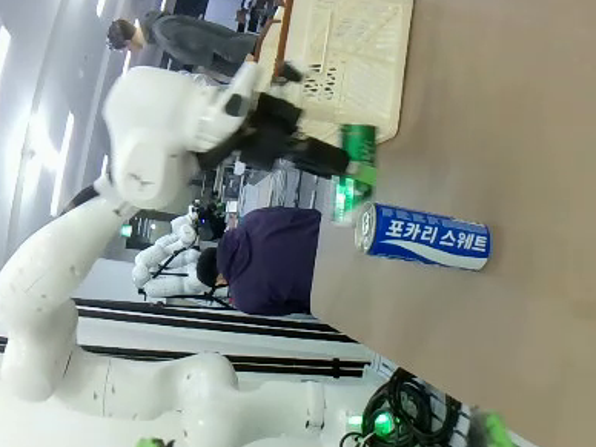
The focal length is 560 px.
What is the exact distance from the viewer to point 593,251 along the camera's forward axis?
0.39 meters

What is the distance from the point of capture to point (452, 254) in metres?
0.53

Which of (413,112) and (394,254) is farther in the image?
(413,112)

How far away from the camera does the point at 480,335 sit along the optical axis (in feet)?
1.74

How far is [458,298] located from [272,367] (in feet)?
3.95

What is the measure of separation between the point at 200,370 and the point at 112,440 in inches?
28.69

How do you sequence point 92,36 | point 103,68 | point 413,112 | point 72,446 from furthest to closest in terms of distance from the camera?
point 103,68
point 92,36
point 72,446
point 413,112

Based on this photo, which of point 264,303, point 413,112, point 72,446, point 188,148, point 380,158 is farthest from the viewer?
point 264,303

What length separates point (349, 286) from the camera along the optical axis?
3.166 feet

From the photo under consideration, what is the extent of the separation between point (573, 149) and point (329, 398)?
69.9 cm

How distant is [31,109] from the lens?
3259 mm

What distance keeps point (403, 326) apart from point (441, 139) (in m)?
0.25

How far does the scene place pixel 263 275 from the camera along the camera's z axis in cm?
198.0

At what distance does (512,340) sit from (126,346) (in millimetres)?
1479

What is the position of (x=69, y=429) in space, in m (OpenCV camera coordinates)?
(-0.678, 0.585, 1.454)

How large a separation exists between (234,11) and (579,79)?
5.29 m

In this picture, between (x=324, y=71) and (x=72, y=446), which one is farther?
(x=72, y=446)

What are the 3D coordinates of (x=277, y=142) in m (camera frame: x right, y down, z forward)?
(-0.026, -0.099, 0.670)

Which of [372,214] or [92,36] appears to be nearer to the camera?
[372,214]

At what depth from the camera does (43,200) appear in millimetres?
3663

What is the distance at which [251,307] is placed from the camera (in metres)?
2.04

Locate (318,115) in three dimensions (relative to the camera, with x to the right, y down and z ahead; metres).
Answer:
(0.030, -0.162, 0.823)

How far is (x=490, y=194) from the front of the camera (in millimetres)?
559
